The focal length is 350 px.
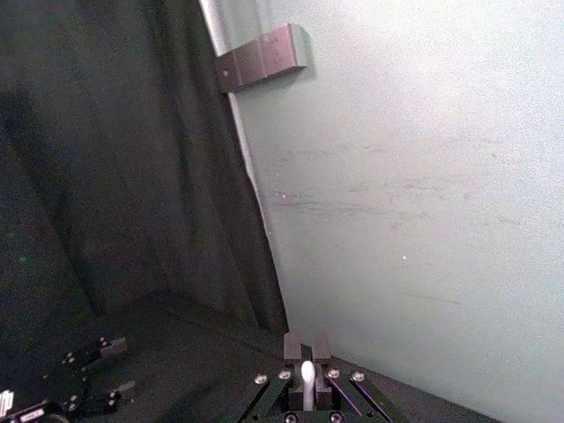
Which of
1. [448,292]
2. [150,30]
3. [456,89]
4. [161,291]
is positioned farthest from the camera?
[161,291]

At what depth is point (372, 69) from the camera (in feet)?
2.166

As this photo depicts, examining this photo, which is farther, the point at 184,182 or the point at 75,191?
the point at 184,182

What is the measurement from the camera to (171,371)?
1.965 ft

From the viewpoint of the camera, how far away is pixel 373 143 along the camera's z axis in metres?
0.709

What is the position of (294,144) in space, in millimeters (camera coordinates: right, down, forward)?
(32, -166, 848)

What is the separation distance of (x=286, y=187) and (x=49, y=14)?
64.8 cm

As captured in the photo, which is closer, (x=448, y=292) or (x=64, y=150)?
(x=448, y=292)

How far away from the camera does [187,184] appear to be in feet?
3.049

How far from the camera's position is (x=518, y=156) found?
54.8 cm

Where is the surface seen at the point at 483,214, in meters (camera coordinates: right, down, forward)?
(0.359, 0.004, 0.612)

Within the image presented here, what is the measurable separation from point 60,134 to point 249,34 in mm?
493

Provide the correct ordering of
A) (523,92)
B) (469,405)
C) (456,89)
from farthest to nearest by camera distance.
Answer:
(469,405), (456,89), (523,92)

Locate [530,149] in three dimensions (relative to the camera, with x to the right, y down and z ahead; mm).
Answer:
(388, -98, 535)

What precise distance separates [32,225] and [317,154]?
65.4 cm

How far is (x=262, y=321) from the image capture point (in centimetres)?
105.8

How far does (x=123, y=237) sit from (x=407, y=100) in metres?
0.734

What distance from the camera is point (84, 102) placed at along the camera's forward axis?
793 mm

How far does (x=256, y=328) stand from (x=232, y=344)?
0.057 m

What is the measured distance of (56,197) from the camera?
782 millimetres

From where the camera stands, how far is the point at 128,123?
0.846 metres

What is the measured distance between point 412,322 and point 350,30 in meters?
0.635

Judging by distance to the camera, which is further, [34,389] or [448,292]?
[448,292]
